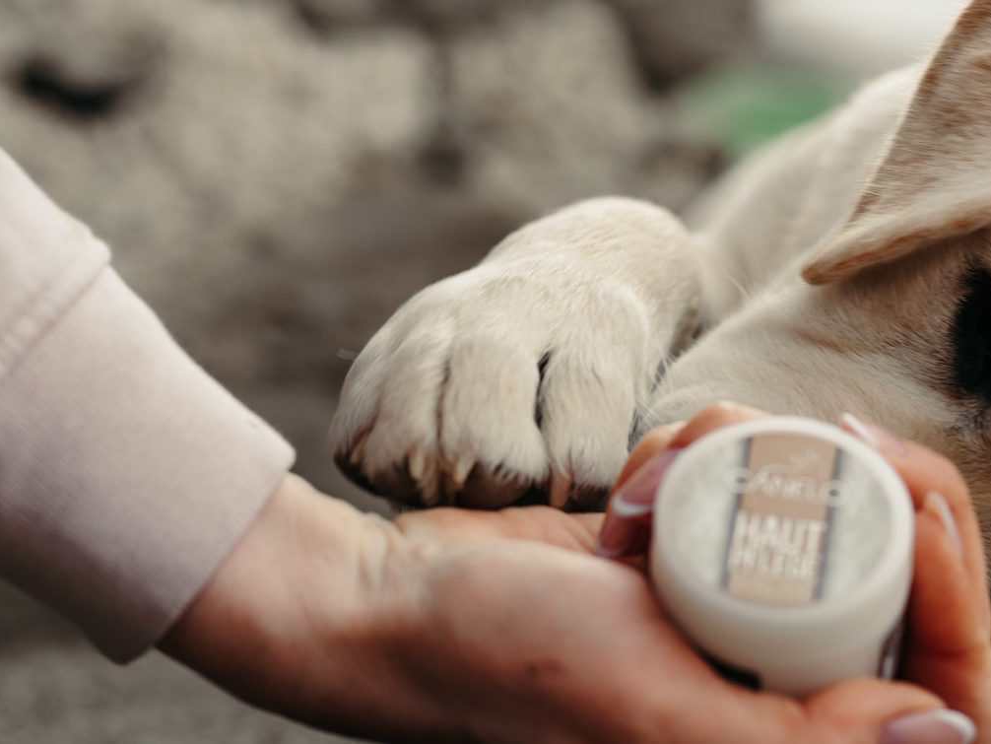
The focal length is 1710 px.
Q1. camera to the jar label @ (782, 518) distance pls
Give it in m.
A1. It's 0.426 m away.

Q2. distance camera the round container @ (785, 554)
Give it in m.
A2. 0.420 m from the camera.

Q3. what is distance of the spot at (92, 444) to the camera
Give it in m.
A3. Roughly 0.457 m from the viewpoint.

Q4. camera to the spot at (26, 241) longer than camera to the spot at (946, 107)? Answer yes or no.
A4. No.

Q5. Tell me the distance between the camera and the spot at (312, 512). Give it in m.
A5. Its depth is about 0.470 m.

